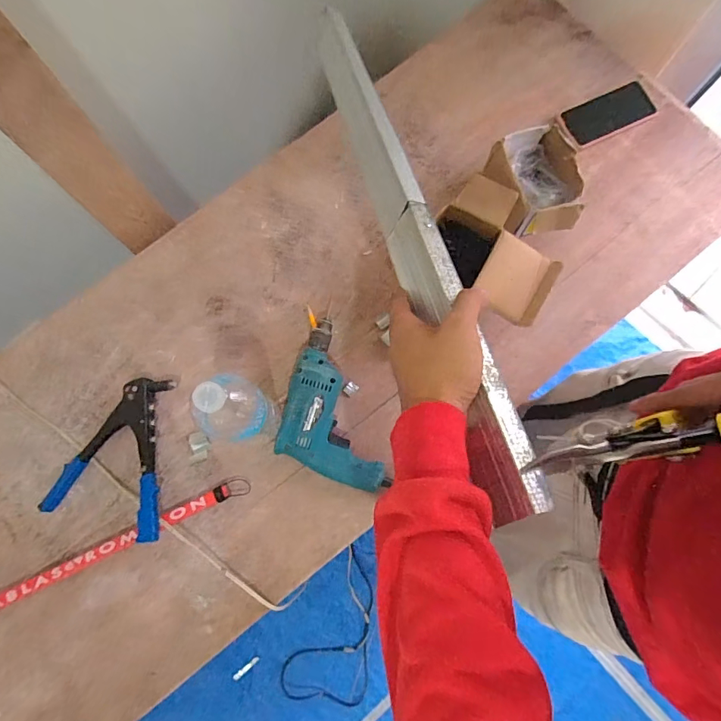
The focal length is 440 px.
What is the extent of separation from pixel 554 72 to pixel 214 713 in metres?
1.73

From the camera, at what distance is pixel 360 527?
0.66m

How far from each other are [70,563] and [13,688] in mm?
188

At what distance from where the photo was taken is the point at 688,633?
31.6cm

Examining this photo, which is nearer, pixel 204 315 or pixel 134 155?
pixel 204 315

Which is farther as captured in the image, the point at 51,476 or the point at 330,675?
the point at 330,675

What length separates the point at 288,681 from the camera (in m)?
1.23

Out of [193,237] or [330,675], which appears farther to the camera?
[330,675]

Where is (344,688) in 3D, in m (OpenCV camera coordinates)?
(-0.046, 0.925, 1.235)

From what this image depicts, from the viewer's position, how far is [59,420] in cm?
69.2

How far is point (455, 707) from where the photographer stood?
7.77 inches

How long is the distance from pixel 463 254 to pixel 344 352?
23.9cm

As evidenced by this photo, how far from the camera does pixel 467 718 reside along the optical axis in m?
0.19

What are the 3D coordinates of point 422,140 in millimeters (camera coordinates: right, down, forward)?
(108, -385, 787)

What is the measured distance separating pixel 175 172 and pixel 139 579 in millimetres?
871

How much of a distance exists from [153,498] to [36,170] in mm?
506

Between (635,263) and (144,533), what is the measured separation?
0.87 m

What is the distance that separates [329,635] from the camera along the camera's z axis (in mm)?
1264

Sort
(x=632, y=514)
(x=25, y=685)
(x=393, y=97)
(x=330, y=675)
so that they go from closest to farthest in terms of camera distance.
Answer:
(x=632, y=514)
(x=25, y=685)
(x=393, y=97)
(x=330, y=675)

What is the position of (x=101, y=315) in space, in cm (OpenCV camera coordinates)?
(-43.4, -7.5, 72.6)

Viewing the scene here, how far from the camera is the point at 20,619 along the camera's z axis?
24.57 inches

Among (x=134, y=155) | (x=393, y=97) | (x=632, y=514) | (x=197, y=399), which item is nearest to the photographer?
(x=632, y=514)

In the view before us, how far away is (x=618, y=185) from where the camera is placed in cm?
76.7
